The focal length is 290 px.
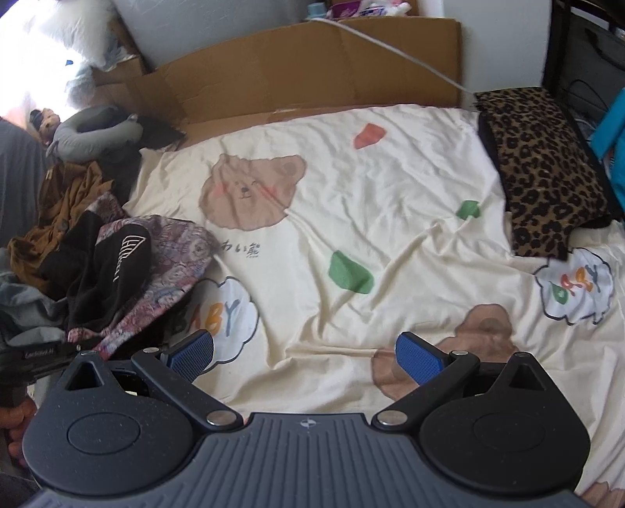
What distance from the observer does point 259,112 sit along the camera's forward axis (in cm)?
65.8

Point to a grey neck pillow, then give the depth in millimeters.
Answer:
[97, 132], 535 millimeters

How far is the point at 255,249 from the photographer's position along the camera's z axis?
42.6 cm

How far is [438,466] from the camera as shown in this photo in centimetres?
4.0

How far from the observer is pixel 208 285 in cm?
41.2

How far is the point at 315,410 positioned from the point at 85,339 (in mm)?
348

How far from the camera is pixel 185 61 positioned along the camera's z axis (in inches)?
21.65

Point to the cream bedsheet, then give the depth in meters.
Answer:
(390, 195), 0.416 meters

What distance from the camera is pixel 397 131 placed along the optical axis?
47.9 centimetres

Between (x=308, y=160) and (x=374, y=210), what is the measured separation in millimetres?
167

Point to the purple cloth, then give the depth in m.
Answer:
(164, 266), 0.409 m

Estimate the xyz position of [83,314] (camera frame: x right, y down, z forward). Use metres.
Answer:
(-0.358, 0.079, 0.354)

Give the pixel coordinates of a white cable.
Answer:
[410, 58]

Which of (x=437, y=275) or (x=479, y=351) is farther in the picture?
(x=437, y=275)

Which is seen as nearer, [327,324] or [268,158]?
[327,324]

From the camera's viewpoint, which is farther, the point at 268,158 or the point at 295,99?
the point at 295,99

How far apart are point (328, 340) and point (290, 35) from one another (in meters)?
0.575

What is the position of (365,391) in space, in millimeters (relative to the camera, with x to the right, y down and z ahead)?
(60, 133, 282)

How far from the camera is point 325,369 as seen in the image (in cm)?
30.4

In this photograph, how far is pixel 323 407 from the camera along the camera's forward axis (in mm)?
282

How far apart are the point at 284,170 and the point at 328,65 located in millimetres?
262
